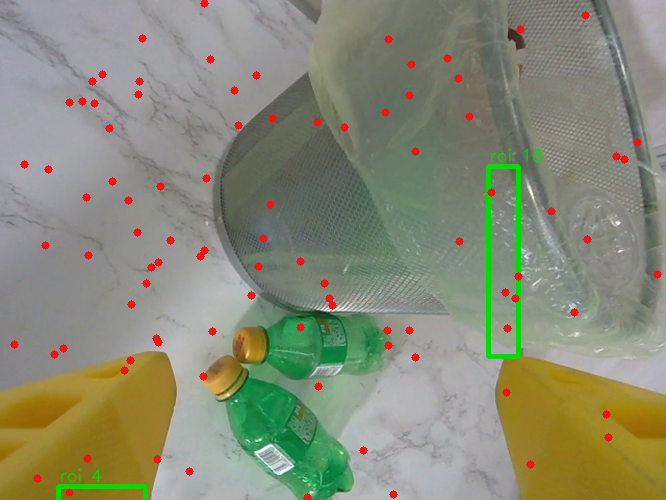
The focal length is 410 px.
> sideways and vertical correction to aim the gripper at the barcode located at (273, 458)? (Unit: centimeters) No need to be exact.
5 centimeters left and 23 centimeters down
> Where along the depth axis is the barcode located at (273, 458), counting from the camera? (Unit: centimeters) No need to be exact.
32 centimeters
